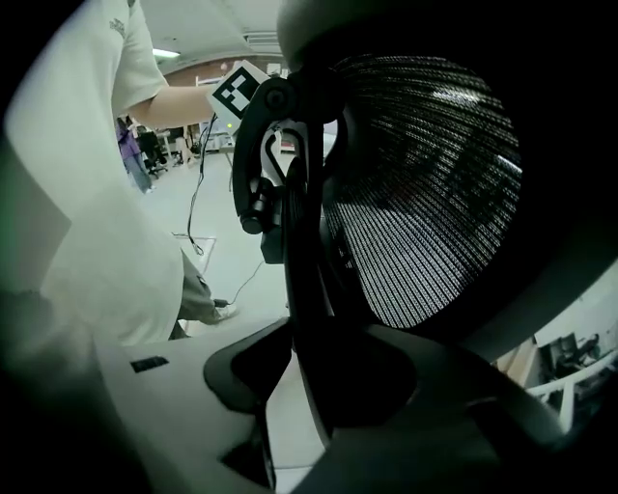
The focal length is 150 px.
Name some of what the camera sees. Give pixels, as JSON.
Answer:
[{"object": "mesh", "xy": [425, 193]}]

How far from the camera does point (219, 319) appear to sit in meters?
0.95

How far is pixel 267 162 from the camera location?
21.4 cm

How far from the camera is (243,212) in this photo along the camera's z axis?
194 millimetres
